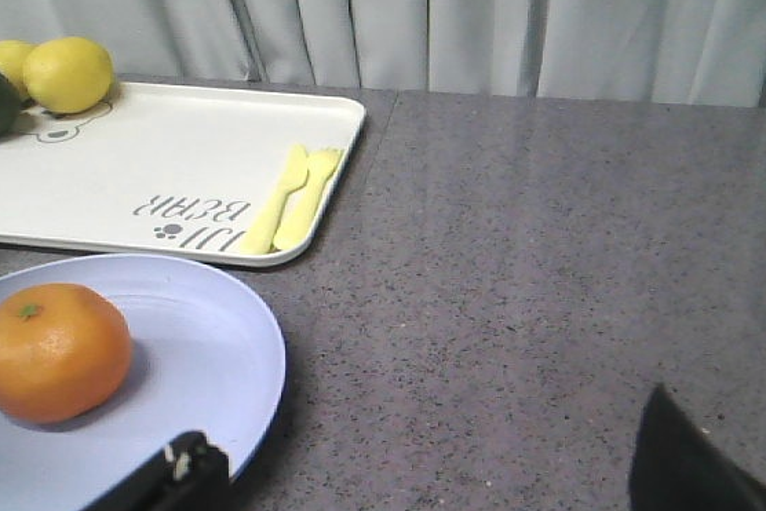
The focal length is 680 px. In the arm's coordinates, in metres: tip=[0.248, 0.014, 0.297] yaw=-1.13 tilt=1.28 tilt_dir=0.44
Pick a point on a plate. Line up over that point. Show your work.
Plate: at (205, 372)
Spot straight below the gripper: below the image
Offset right in the image ≈ -0.126 m
Offset up in the image ≈ 0.204 m
Image right, in the arm's axes = (cos(yaw), sin(yaw)) = (cos(-1.13), sin(-1.13)) = (0.427, -0.904)
Image up, in the arm's axes = (-sin(yaw), cos(yaw)) = (0.904, 0.427)
Move = offset right · image right + offset up · image up = -0.126 · (0.427, -0.904) + 0.204 · (0.904, 0.427) = (0.131, 0.201) m
Target = tip + move = (0.248, 0.014) + (0.131, 0.201) = (0.379, 0.215) m
Length of the move = √(0.131² + 0.201²) = 0.240 m
Already lined up (within 0.02 m)? 0.240 ≥ 0.02, so no
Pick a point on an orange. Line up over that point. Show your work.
Orange: at (53, 349)
Spot straight below the gripper: below the image
Offset right in the image ≈ -0.180 m
Offset up in the image ≈ 0.171 m
Image right, in the arm's axes = (cos(yaw), sin(yaw)) = (cos(-1.13), sin(-1.13)) = (0.427, -0.904)
Image up, in the arm's axes = (-sin(yaw), cos(yaw)) = (0.904, 0.427)
Move = offset right · image right + offset up · image up = -0.180 · (0.427, -0.904) + 0.171 · (0.904, 0.427) = (0.078, 0.236) m
Target = tip + move = (0.248, 0.014) + (0.078, 0.236) = (0.326, 0.250) m
Length of the move = √(0.078² + 0.236²) = 0.249 m
Already lined up (within 0.02 m)? 0.249 ≥ 0.02, so no
